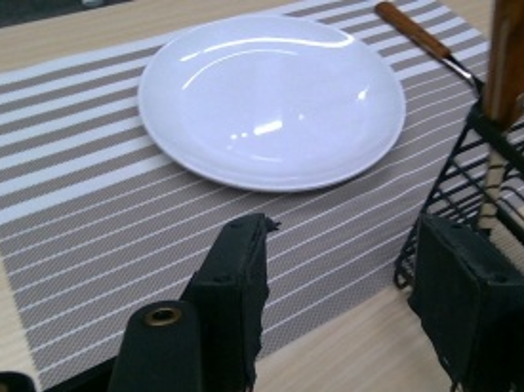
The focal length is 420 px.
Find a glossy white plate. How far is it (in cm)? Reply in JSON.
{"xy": [273, 94], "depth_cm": 33.3}
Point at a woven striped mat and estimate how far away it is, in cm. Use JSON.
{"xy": [96, 208], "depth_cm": 26.4}
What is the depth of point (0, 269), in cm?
23.6
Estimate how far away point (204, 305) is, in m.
0.074
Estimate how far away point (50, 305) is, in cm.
22.7
